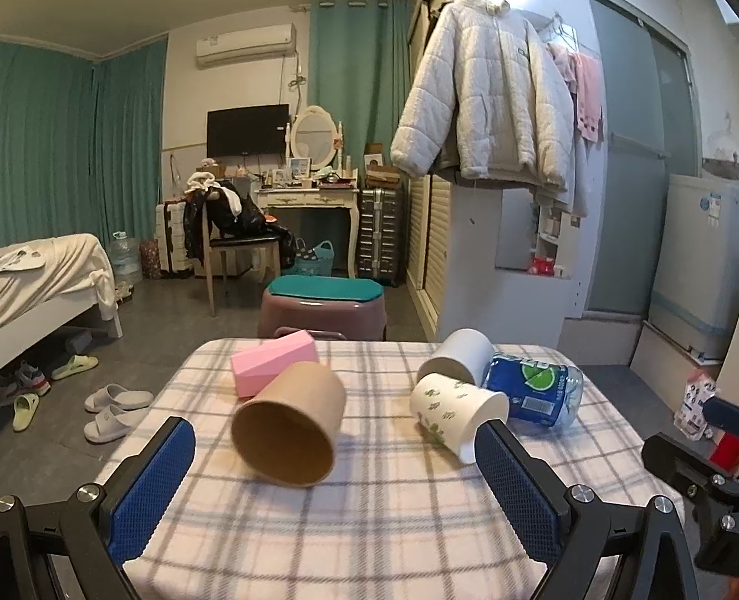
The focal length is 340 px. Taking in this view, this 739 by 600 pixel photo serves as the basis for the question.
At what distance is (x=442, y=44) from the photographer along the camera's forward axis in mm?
893

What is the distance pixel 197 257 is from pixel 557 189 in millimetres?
1863

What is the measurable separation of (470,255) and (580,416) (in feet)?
3.304

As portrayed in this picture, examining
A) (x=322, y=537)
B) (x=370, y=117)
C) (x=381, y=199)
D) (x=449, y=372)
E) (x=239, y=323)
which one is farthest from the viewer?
(x=370, y=117)

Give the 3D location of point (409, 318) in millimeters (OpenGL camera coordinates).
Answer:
(235, -109, -1996)

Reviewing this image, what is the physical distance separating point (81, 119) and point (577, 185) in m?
4.131

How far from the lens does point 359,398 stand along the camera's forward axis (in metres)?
0.382

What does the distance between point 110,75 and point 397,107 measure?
305.5cm

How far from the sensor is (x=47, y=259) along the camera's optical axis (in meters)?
0.959

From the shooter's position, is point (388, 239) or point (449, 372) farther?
point (388, 239)

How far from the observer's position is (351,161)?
258.7 cm

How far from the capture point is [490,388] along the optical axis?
338mm

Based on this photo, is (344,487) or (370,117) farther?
(370,117)

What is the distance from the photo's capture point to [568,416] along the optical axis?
310 millimetres

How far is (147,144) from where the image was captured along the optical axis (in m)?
2.551

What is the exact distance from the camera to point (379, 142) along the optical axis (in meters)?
2.570

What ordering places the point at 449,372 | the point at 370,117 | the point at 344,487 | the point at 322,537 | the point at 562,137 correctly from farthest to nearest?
the point at 370,117 > the point at 562,137 > the point at 449,372 > the point at 344,487 > the point at 322,537

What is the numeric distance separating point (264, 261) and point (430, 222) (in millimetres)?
1404

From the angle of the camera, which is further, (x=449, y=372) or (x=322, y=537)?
(x=449, y=372)

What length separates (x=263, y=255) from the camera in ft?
8.757

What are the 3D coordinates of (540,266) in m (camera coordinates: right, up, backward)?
(0.799, 0.164, -1.443)

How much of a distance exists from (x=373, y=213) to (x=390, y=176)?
30.3 cm

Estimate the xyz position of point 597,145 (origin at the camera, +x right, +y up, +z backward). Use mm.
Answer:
(1039, 701, -1164)
